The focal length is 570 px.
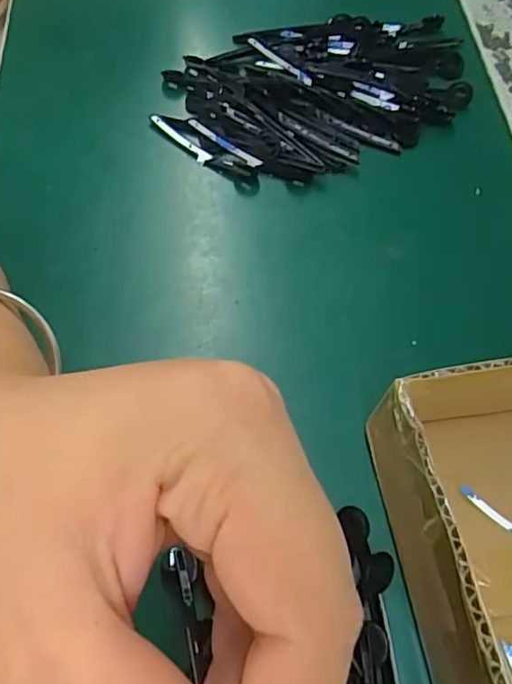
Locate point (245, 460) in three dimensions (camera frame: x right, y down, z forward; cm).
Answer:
(-0.2, 2.0, 9.5)

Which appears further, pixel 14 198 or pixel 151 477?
pixel 14 198

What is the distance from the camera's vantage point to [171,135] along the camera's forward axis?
317mm

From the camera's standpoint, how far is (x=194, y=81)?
1.108 feet

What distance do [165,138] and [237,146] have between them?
0.043 m

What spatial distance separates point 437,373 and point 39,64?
30.8 cm

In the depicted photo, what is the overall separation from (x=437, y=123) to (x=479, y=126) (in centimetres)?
2.6

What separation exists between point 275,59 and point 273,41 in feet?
0.047

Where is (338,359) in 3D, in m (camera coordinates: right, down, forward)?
(0.039, 0.008, 0.275)

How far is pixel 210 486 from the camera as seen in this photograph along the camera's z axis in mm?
93

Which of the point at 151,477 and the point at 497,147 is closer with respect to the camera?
the point at 151,477

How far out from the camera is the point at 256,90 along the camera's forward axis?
1.045 feet

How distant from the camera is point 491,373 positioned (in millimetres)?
210

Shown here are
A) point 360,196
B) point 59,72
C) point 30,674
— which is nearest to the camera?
point 30,674

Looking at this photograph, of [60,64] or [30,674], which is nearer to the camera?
[30,674]

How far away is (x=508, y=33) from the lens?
369 mm

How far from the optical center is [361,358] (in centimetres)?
27.3

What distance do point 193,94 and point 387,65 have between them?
115 mm

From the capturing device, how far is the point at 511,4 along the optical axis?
1.259ft

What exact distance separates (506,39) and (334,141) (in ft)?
0.496

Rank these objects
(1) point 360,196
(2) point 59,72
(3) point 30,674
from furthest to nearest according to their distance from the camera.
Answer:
1. (2) point 59,72
2. (1) point 360,196
3. (3) point 30,674

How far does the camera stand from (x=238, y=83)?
1.057 feet

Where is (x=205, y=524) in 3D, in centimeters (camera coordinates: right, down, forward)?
(-0.8, 3.0, 9.3)
